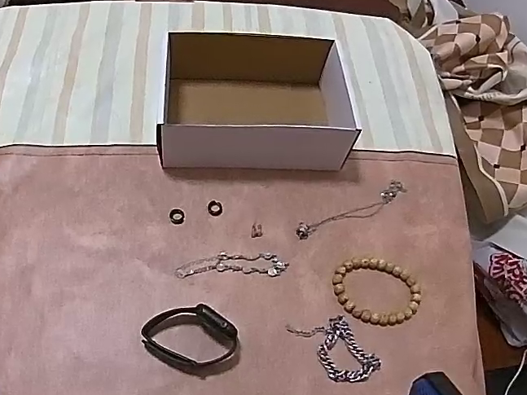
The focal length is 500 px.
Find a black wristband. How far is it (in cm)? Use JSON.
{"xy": [216, 325], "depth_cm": 39.6}
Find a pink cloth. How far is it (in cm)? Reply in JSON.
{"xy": [30, 266], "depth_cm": 42.7}
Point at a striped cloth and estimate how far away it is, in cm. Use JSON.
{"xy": [48, 75], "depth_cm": 52.4}
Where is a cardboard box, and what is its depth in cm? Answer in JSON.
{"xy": [247, 101], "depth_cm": 51.4}
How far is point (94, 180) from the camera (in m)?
0.468
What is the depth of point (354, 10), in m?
1.256
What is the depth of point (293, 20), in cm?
57.8
